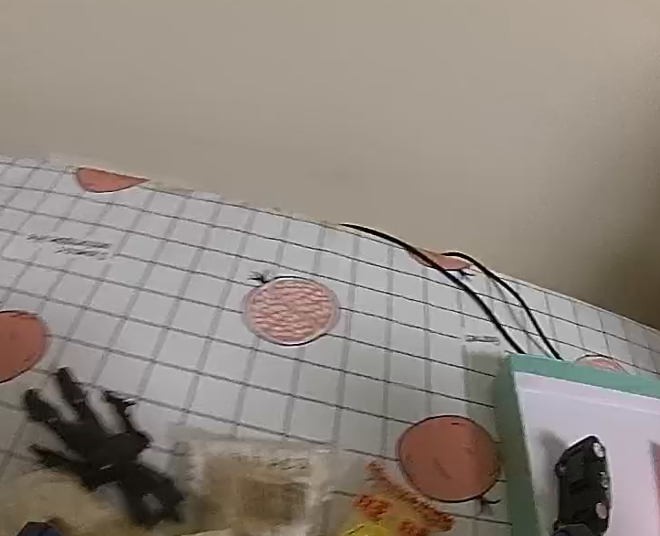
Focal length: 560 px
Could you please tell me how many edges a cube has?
Twelve edges

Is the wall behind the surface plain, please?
Yes, the wall is plain.

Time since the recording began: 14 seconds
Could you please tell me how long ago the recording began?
The recording began 14 seconds ago.

Please tell me the depth of the spot at pixel x=157, y=25 as seen from the camera. No need to be exact. Tell me briefly.
I'd say 42 cm.

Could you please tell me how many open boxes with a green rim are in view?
There is one open box with a green rim.

Range to the worktop @ x=142, y=307? No need to be exact. Tell me briefly.
I'd estimate 35 cm.

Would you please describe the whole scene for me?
A surface with a white grid-patterned covering and reddish round fruit designs sits against a plain beige wall. A black hand-shaped object and some packets lie near the bottom, and a green-rimmed box with a dark item inside is on the right. Black cables run across the covering behind the box.

Give the depth of the spot at pixel x=23, y=454 relative to the camera. No need to be exact. Tell me briefly.
About 25 cm from the camera.

Which has the larger distance to the camera, the spot at pixel x=271, y=210 or the spot at pixel x=440, y=346? Tell me briefly.
I think the spot at pixel x=271, y=210.

